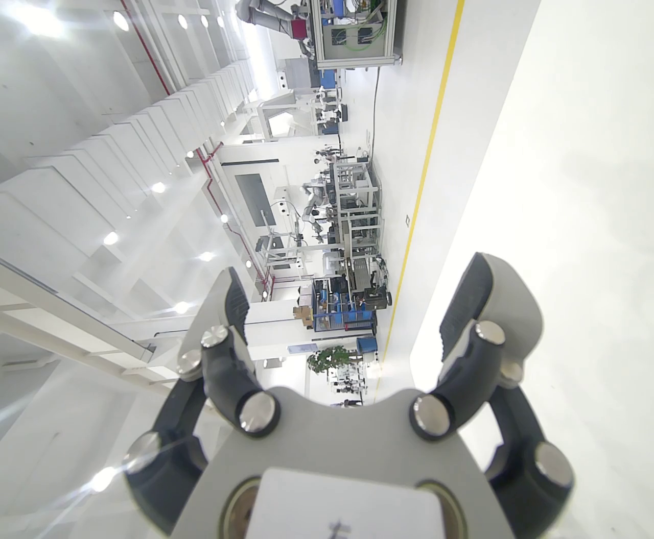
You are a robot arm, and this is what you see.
Judging from the image, how far is the point at 205,129 from the point at 597,165, in metres? Round it.
The point at 205,129 and the point at 597,165 are 5.8 meters apart.

Depth estimate for the point at 597,165, please. Answer in metres. Round it.
From the lens, the point at 597,165 is about 0.2 meters away.

Estimate the distance from the camera to the point at 161,187. Answer in metres. Round it.
The camera is separated from the point at 161,187 by 4.4 meters.

how far the point at 152,387 from the point at 161,187
Answer in metres. Round it.
The real-world distance between the point at 152,387 and the point at 161,187 is approximately 4.4 meters.

The point at 313,201 is how far from the point at 313,271, in metres? Round it.
Straight-line distance, the point at 313,271 to the point at 313,201: 2.8 meters.

Can you tell me which is farther away, the point at 313,201 or the point at 152,387?
Checking the point at 313,201 against the point at 152,387, the farther from the camera turns out to be the point at 152,387.

What's farther from the viewpoint: the point at 205,129 or the point at 313,271?
Of the pair the point at 205,129 and the point at 313,271, the one farther out is the point at 313,271.

I need to know: is the point at 357,203 over 11 meters from the camera?
no

